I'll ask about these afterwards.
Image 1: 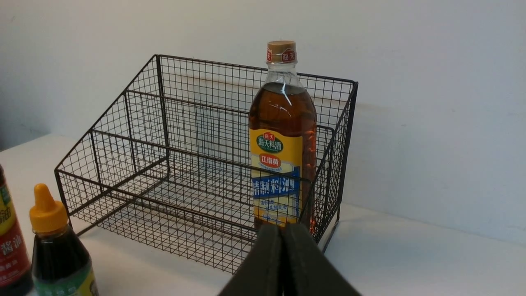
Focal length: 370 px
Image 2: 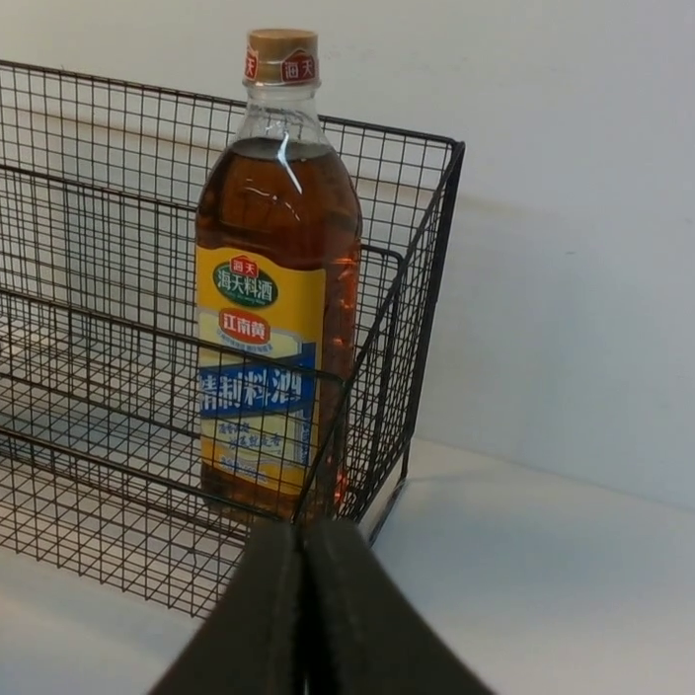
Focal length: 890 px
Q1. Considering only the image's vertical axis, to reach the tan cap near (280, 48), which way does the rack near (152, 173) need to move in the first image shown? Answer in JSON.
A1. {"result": "up"}

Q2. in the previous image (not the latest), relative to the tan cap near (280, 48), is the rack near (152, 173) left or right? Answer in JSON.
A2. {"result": "left"}

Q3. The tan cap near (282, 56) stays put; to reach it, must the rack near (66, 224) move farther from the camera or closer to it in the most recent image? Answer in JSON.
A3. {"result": "closer"}

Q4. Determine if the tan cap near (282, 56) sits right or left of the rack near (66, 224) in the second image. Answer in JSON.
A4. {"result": "right"}

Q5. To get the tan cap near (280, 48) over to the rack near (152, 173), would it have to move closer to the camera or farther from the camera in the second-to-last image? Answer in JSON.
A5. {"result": "farther"}

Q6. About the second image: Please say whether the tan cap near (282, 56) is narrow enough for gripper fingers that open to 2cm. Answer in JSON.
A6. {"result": false}

